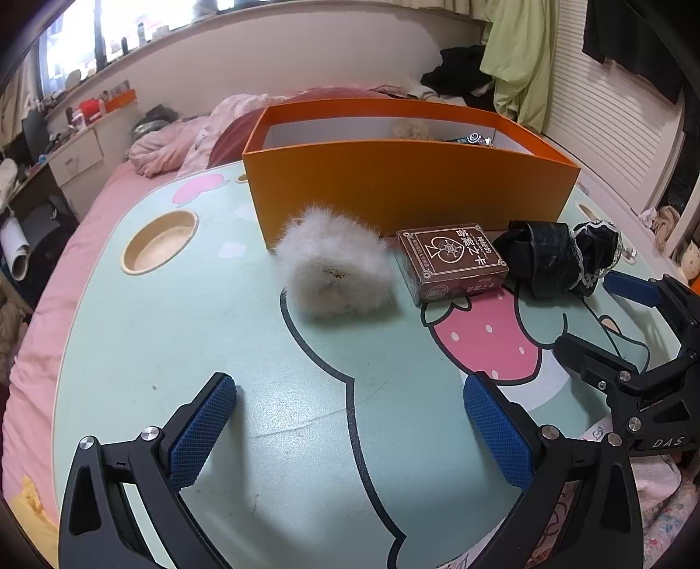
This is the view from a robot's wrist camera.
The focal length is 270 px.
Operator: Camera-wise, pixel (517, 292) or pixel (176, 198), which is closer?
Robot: pixel (517, 292)
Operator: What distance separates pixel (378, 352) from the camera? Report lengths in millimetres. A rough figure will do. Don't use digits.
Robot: one hundred twenty-five millimetres
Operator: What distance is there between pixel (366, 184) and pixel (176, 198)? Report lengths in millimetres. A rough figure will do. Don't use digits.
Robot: two hundred eight millimetres
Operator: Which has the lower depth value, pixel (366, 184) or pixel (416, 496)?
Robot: pixel (416, 496)
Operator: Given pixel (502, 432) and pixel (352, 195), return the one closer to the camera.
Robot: pixel (502, 432)
